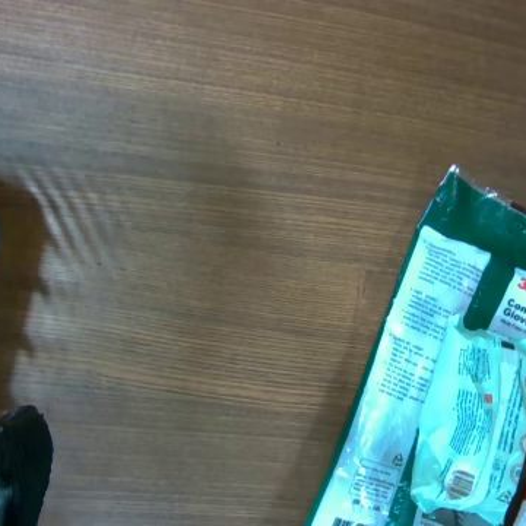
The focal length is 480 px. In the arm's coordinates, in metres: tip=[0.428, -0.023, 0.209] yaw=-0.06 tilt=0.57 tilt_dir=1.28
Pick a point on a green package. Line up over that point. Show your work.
Green package: at (498, 271)
Where the gripper would land: (269, 348)
Offset right in the image ≈ 0.155 m
Offset up in the image ≈ 0.052 m
Image right, in the arm's axes = (cos(yaw), sin(yaw)) = (cos(-0.06), sin(-0.06)) = (0.998, -0.060)
Image up, in the arm's axes = (-sin(yaw), cos(yaw)) = (0.060, 0.998)
Move = offset right × image right + offset up × image up = 0.155 × (0.998, -0.060) + 0.052 × (0.060, 0.998) = (0.158, 0.043) m
New position = tip + move = (0.428, -0.023) + (0.158, 0.043) = (0.586, 0.020) m
Distance to move = √(0.158² + 0.043²) = 0.164 m
Lined up before the move (within 0.02 m)? 0.164 ≥ 0.02, so no
